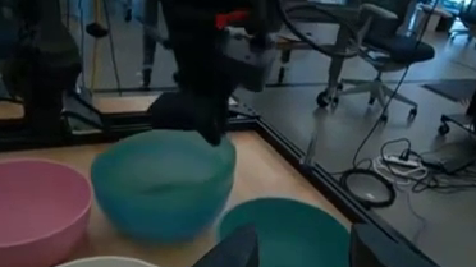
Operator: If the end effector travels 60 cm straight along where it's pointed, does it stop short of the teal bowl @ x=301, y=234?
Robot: nope
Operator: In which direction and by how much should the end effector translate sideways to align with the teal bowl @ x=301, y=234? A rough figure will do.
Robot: It comes to 4 cm right.
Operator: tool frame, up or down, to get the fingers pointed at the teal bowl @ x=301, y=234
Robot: Go down.
